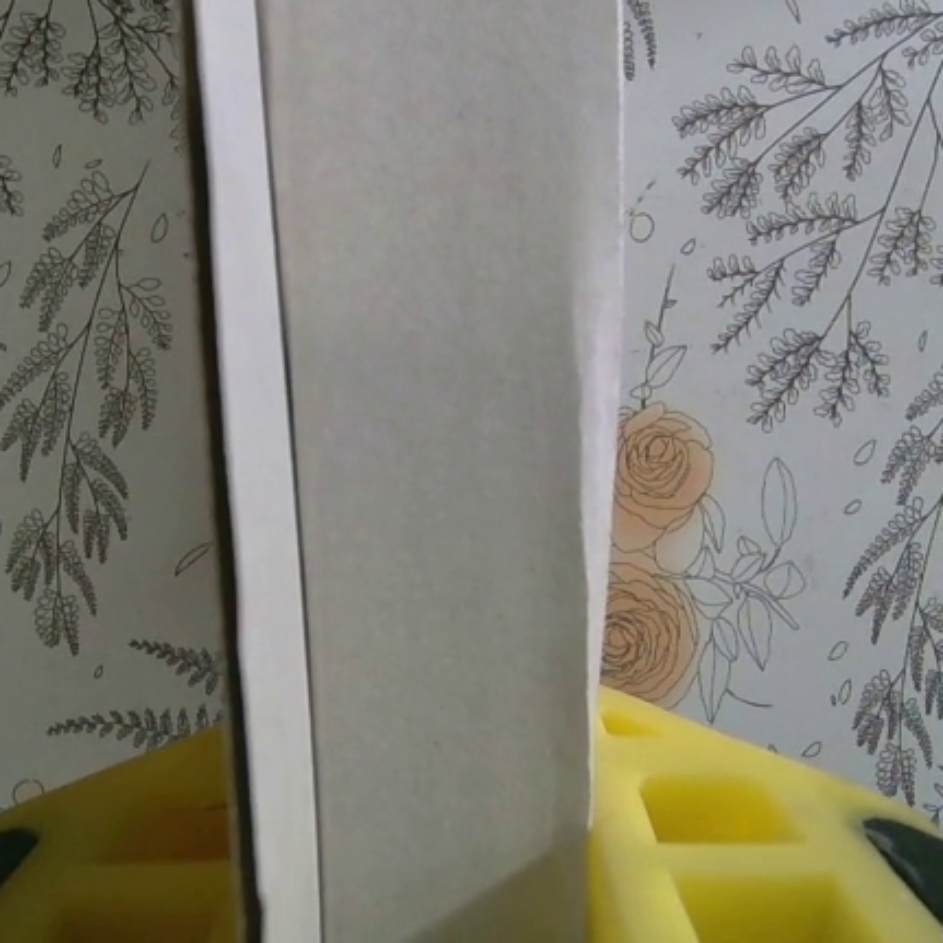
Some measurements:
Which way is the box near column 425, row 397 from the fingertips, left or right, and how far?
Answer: left 0.002m
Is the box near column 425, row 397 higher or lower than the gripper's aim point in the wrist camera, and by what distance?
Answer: up 0.048m
